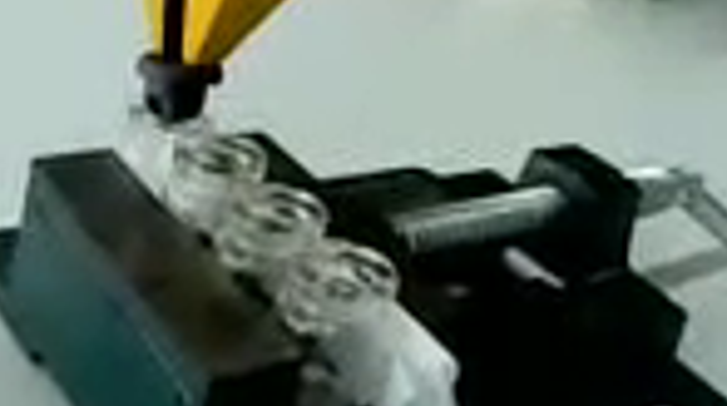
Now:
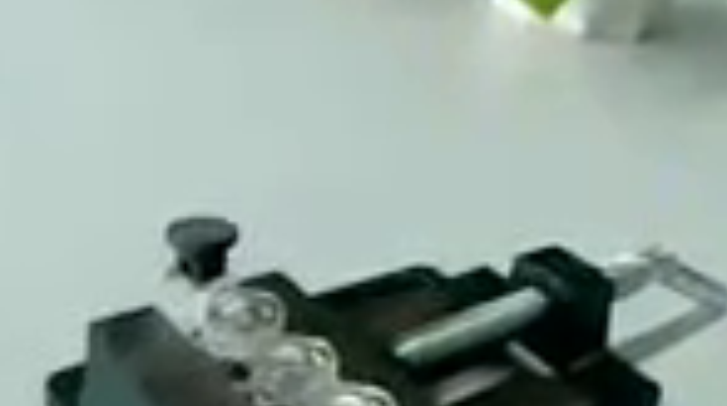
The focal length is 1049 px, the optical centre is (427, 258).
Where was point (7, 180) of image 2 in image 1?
out of view
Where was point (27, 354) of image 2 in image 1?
out of view
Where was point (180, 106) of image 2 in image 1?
out of view
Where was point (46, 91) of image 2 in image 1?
out of view
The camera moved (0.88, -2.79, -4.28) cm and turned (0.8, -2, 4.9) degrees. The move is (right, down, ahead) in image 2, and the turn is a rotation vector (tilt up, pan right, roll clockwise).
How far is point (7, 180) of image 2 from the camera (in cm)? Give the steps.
Match in image 1: out of view, so can't triangulate
Depth by eye ≈ 41.5 cm
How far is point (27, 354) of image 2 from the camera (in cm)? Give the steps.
Match in image 1: out of view, so can't triangulate
Depth by eye ≈ 31.8 cm
